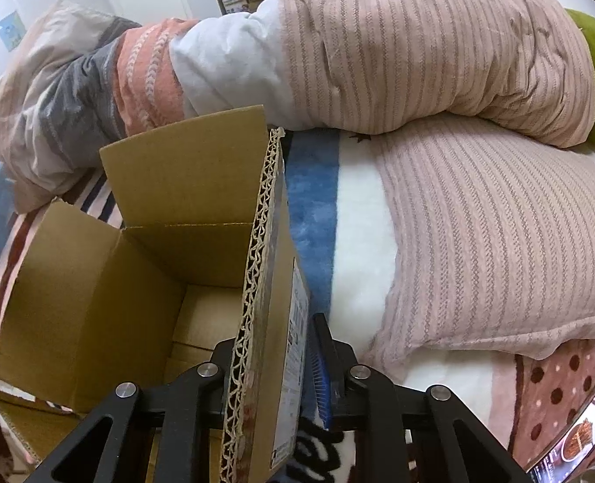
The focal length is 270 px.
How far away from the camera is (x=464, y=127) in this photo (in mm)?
247

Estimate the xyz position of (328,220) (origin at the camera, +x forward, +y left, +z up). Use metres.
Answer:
(0.291, -0.033, 0.023)

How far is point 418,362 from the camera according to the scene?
202mm

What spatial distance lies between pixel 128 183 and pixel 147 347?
0.14 meters

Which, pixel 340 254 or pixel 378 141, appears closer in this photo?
pixel 340 254

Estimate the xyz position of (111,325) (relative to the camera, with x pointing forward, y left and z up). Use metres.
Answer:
(0.164, 0.143, -0.064)

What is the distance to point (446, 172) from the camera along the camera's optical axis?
0.696 ft

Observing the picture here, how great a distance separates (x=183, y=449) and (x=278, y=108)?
30.7 centimetres

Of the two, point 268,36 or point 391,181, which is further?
point 391,181

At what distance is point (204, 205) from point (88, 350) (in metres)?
0.14

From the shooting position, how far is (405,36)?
0.584 feet

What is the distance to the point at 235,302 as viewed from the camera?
25.6 centimetres

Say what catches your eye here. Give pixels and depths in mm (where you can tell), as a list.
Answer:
- phone [577,439]
- matching ribbed pillow [499,234]: 155 mm
- rumpled duvet [411,50]: 185 mm
- open cardboard box [106,304]: 162 mm

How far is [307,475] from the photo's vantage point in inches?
6.46

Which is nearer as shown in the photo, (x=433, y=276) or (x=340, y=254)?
(x=433, y=276)

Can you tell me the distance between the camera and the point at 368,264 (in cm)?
25.8

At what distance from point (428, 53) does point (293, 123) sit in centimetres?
18.4

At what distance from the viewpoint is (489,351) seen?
0.19m
